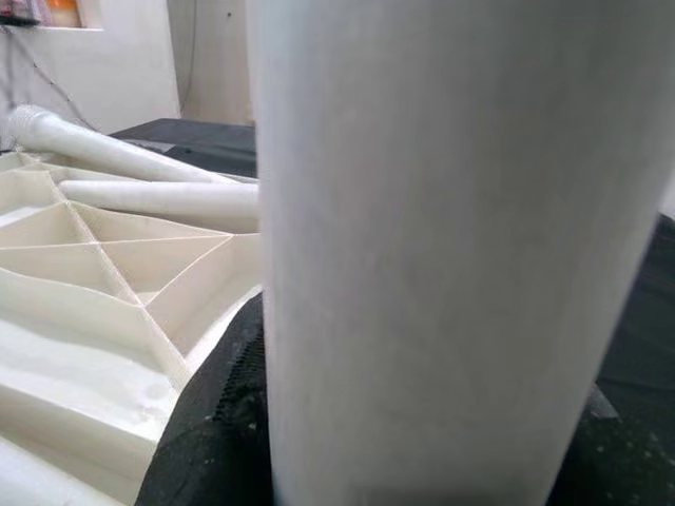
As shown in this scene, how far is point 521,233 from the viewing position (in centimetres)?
4.9

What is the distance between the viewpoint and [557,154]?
4.5cm

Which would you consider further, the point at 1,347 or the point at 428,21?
the point at 1,347

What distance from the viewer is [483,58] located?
4.3cm

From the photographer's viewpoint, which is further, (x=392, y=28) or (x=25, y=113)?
(x=25, y=113)

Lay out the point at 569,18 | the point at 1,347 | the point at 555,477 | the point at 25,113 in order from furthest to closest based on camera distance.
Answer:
the point at 25,113
the point at 1,347
the point at 555,477
the point at 569,18

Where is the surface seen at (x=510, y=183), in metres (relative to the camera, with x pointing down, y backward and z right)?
(-0.007, -0.047, 0.019)

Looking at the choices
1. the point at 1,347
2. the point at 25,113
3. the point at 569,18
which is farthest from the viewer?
the point at 25,113

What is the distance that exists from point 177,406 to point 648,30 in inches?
2.87

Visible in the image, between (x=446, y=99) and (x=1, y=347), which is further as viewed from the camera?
(x=1, y=347)

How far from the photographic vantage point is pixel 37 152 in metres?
0.331

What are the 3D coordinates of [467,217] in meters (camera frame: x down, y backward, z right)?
(-0.003, -0.048, 0.015)

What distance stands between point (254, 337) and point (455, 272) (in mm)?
34

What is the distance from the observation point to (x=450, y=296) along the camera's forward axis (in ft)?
0.170

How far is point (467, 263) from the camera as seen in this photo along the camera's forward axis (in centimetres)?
5.0

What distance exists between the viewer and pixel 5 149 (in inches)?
13.02

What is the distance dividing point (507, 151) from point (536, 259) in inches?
0.53

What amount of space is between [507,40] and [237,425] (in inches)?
2.25

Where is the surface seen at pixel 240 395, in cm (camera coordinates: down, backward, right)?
(2.1, -6.1, -1.4)

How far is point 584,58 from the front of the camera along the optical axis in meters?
0.042

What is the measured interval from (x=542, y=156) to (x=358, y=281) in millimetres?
25

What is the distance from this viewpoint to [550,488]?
0.206ft
